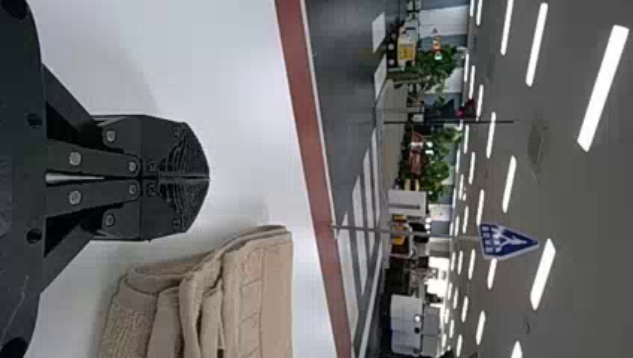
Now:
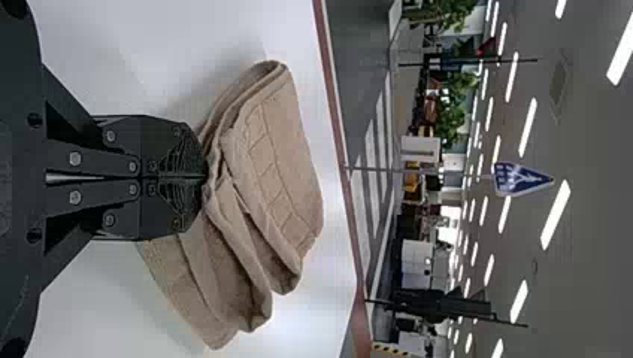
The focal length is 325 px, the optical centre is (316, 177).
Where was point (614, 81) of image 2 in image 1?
[585, 147]
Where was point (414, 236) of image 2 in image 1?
[402, 290]
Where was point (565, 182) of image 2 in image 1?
[549, 242]
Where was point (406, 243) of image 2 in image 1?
[395, 299]
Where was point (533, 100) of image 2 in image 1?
[513, 158]
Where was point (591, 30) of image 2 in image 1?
[560, 99]
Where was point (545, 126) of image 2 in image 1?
[526, 183]
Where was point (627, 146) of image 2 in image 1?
[604, 210]
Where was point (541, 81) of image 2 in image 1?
[518, 141]
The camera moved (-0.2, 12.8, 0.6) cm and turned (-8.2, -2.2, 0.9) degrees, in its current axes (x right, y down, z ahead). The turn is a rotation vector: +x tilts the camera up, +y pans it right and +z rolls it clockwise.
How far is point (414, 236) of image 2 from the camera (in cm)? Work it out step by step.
Match in image 1: (402, 290)
Lens distortion: small
Corrected for the turn = (402, 290) rotated by (8.2, 2.2, -0.9) degrees = (413, 240)
Disparity in y = 240 - 236 = 4 px, too small to triangulate
Estimated depth ≈ 861.3 cm
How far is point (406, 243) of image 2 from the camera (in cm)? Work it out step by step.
Match in image 1: (395, 299)
Lens distortion: small
Corrected for the turn = (395, 299) rotated by (8.2, 2.2, -0.9) degrees = (406, 248)
Disparity in y = 248 - 243 = 5 px, too small to triangulate
Estimated depth ≈ 811.8 cm
